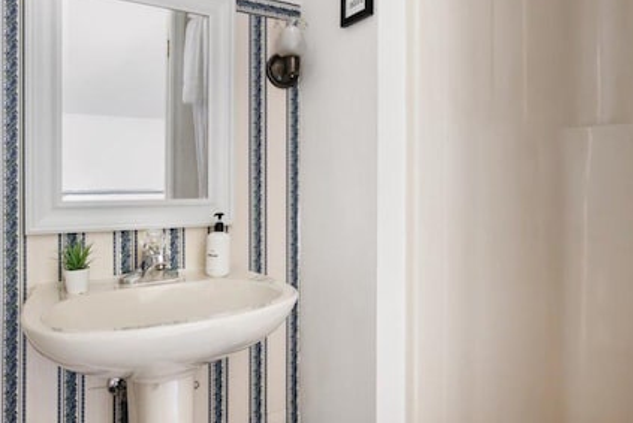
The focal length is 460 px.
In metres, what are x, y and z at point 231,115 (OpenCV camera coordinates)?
(-0.28, -0.31, 1.47)

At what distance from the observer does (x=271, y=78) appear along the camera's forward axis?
5.00ft

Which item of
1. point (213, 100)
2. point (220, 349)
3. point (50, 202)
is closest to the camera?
point (220, 349)

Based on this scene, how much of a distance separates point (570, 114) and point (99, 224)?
1.57 metres

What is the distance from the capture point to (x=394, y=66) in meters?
1.22

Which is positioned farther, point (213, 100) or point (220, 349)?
point (213, 100)

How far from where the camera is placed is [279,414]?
1653 mm

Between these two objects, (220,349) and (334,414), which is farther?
(334,414)

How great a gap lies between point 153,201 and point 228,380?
64 centimetres

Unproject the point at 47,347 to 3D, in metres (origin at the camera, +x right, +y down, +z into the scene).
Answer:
(-0.53, 0.27, 0.92)

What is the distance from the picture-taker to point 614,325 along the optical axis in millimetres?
1595

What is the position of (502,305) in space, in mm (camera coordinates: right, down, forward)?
(567, 285, 1452)

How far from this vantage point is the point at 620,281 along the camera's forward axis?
157cm

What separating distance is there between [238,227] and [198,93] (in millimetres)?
456

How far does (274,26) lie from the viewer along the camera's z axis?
5.09 ft

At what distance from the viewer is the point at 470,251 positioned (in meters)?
1.36

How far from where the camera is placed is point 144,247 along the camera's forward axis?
1384 mm

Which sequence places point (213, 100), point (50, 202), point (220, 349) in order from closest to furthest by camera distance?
point (220, 349) → point (50, 202) → point (213, 100)

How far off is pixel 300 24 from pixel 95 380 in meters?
1.27

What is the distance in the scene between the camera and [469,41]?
1.29 metres

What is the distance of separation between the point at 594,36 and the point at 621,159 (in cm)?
44

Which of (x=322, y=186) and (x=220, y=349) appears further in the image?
(x=322, y=186)

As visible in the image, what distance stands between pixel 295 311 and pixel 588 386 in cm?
104
